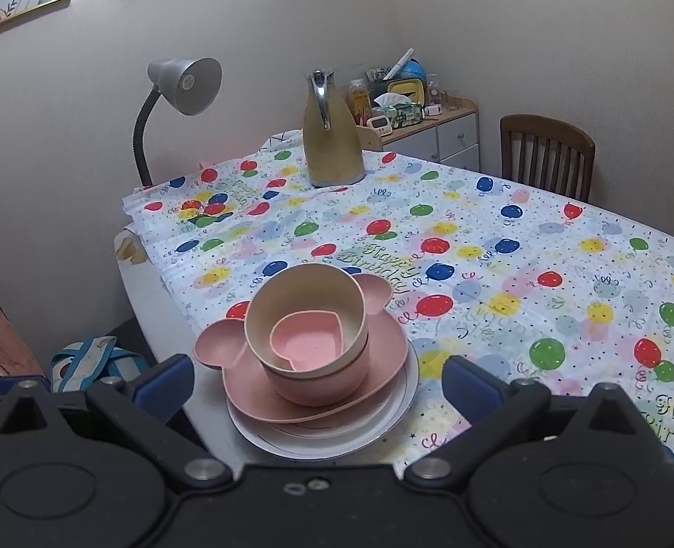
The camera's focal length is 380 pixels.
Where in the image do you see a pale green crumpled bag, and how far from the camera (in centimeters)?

I don't see a pale green crumpled bag.

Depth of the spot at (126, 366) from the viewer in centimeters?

Roughly 89.7 centimeters.

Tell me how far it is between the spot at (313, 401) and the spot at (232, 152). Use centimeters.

Around 102.2 centimeters, point to point.

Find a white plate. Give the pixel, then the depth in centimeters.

(358, 439), 32.7 centimeters

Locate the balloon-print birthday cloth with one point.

(508, 278)

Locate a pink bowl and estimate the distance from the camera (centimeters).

(312, 384), 32.7 centimeters

